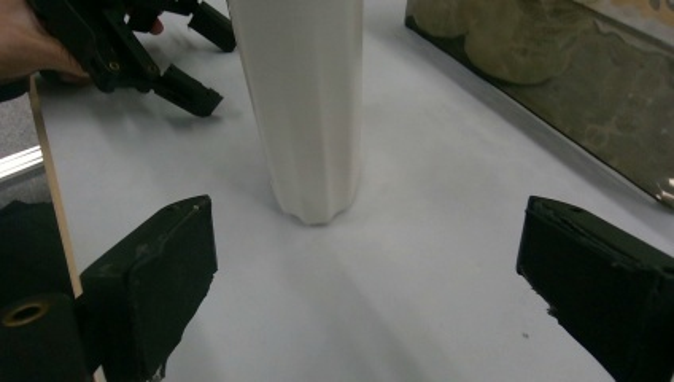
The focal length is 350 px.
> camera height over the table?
17.6 cm
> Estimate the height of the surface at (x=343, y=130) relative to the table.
6.0 cm
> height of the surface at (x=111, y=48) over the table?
5.9 cm
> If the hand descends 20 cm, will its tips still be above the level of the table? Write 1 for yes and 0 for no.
0
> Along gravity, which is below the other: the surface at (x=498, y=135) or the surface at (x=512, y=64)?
the surface at (x=498, y=135)
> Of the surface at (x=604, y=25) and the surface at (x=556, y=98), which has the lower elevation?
the surface at (x=556, y=98)
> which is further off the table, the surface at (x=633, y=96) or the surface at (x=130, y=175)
the surface at (x=633, y=96)
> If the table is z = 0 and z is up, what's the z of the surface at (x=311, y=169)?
4.1 cm
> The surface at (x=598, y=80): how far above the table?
4.7 cm
